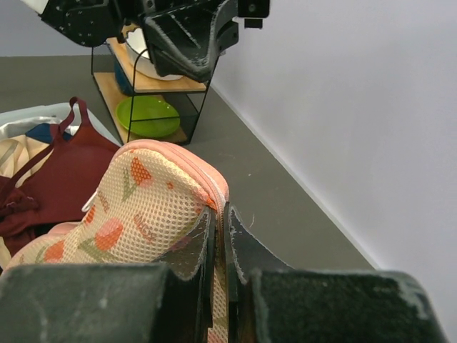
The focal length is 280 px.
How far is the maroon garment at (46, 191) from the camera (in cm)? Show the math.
Real size: about 19.3 cm
Edge pixels: (3, 238), (99, 134)
Apparent size = sqrt((99 - 3)^2 + (238 - 134)^2) = 142 px
Depth = focal length * real size / apparent size = 280 * 19.3 / 142 = 38.1 cm
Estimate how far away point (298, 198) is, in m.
0.712
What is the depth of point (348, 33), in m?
0.587
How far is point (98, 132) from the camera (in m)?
0.453
